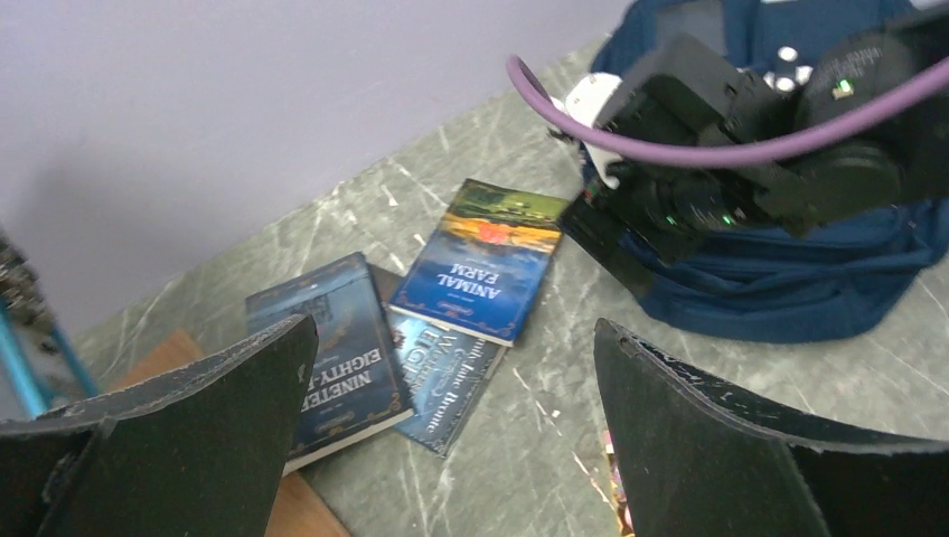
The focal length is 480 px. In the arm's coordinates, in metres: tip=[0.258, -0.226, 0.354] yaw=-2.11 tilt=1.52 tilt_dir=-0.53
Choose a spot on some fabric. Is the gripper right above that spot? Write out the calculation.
Fabric: at (782, 290)
Going straight down, the gripper lands at: (536, 516)
Offset right in the image ≈ 0.241 m
Offset up in the image ≈ 0.172 m
Image right, in the arm's axes = (cos(yaw), sin(yaw)) = (cos(-2.11), sin(-2.11)) = (-0.513, -0.858)
Image up, in the arm's axes = (-sin(yaw), cos(yaw)) = (0.858, -0.513)
Move = offset right * image right + offset up * image up = 0.241 * (-0.513, -0.858) + 0.172 * (0.858, -0.513) = (0.024, -0.295) m
Target = tip + move = (0.258, -0.226) + (0.024, -0.295) = (0.282, -0.521) m
Length of the move = sqrt(0.024^2 + (-0.295)^2) = 0.296 m
Lined up (within 0.02 m)? 0.296 >= 0.02, so no
